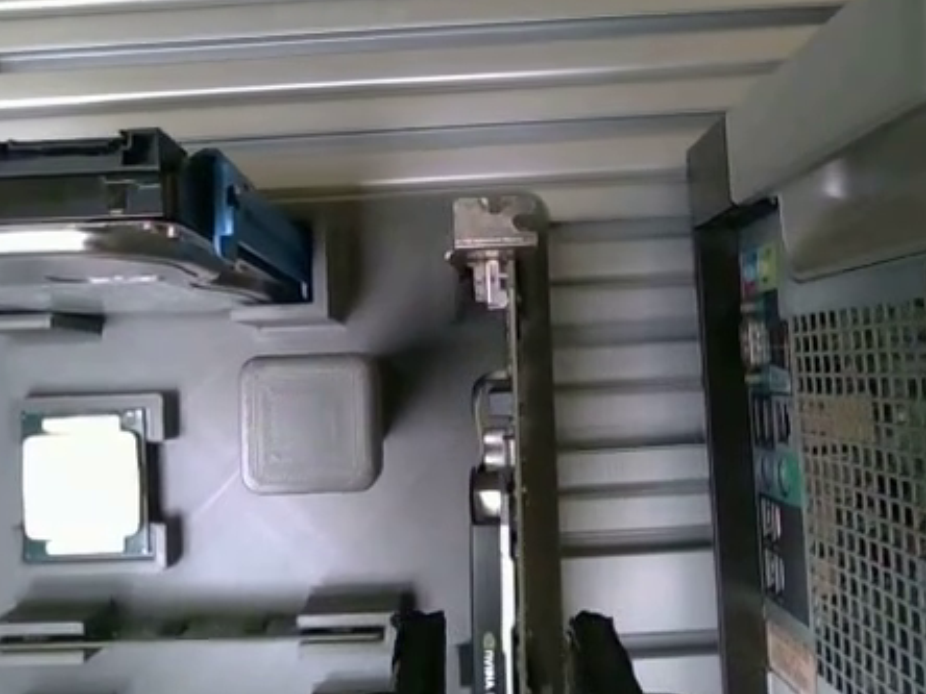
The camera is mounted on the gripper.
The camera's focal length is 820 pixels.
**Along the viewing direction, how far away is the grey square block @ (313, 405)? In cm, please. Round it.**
Along the camera's viewing axis, the grey square block @ (313, 405) is 17 centimetres out.

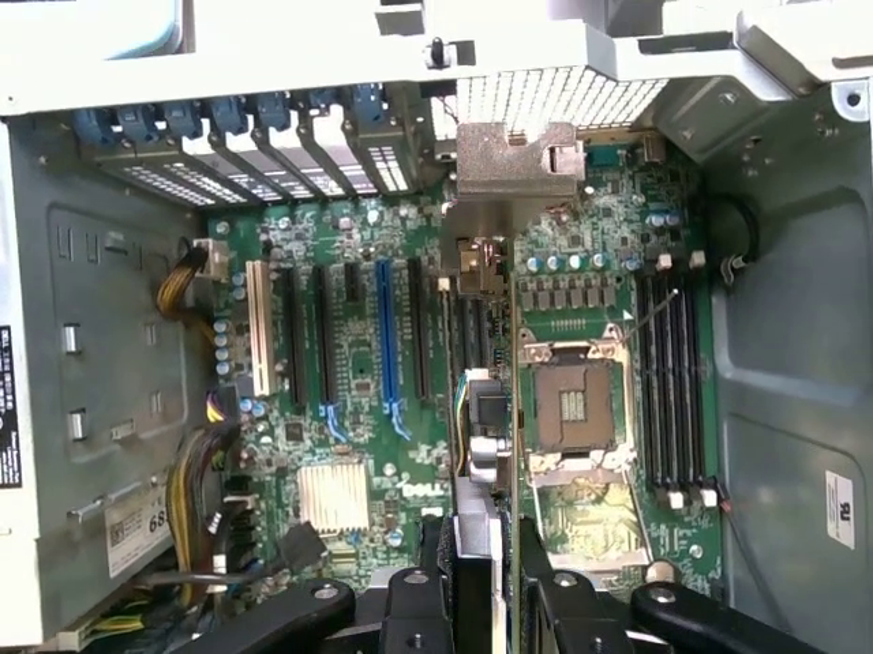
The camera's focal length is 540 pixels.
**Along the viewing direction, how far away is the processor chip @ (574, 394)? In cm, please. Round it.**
Along the camera's viewing axis, the processor chip @ (574, 394) is 35 centimetres out.

